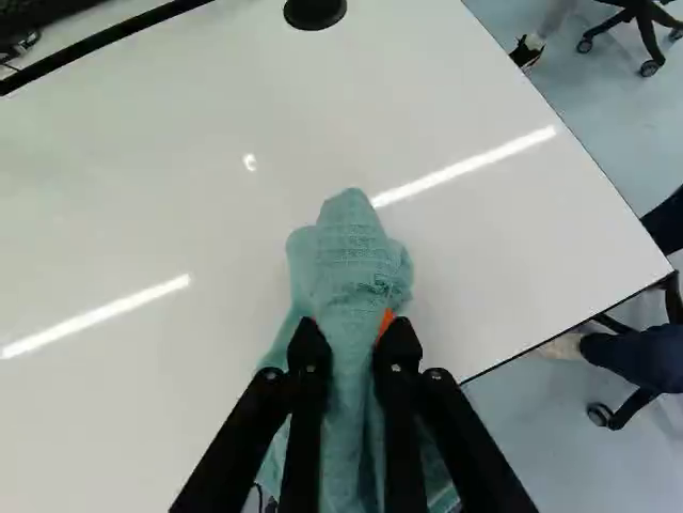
Prompt: nearer the camera? the towel at x=348, y=258 or the spot at x=562, y=99
A: the towel at x=348, y=258
B: the spot at x=562, y=99
Response: A

Prompt: What distance separates the spot at x=310, y=346 from the camera?
A: 0.061 m
B: 0.126 m
C: 0.029 m
Response: B

Prompt: Say the depth of the spot at x=169, y=332.
A: 0.839 m
B: 0.138 m
C: 0.252 m
D: 0.460 m
Response: C

Prompt: what depth is the spot at x=549, y=134 at
A: 0.608 m
B: 0.292 m
C: 0.421 m
Response: B

Prompt: Which is further into the scene, the spot at x=228, y=405 or the spot at x=571, y=33?
A: the spot at x=228, y=405
B: the spot at x=571, y=33
Response: B

